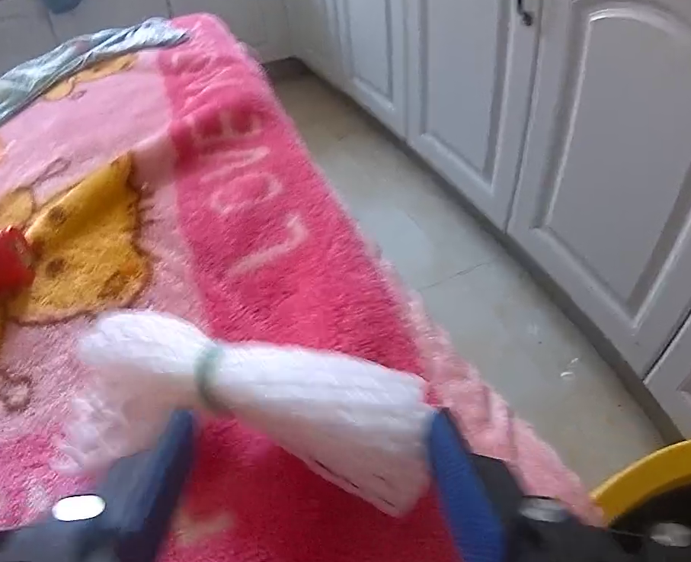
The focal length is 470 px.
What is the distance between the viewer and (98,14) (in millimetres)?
1241

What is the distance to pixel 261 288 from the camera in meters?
0.208

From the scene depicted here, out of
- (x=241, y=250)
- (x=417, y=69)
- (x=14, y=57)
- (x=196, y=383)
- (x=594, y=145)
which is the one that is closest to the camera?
(x=196, y=383)

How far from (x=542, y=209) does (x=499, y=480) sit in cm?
78.6

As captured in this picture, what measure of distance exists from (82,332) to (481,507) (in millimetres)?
191

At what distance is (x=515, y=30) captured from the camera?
0.649 metres

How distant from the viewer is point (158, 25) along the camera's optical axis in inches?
22.09

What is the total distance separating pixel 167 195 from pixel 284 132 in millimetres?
94

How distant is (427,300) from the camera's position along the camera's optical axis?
0.940m

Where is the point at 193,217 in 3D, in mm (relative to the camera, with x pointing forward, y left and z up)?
(246, 83, 35)

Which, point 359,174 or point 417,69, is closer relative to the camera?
point 417,69

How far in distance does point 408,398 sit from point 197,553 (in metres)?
0.085

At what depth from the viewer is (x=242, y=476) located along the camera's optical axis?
14.4 centimetres

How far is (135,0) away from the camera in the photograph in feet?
4.183

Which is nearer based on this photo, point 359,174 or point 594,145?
point 594,145

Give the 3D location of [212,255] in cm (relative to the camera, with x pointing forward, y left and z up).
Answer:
(22.4, 6.5, 1.3)

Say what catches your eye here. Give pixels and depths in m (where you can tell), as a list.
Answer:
- tube (0, 269): 0.203 m
- white foam net sleeve (270, 387)

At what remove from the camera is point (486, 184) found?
0.918m
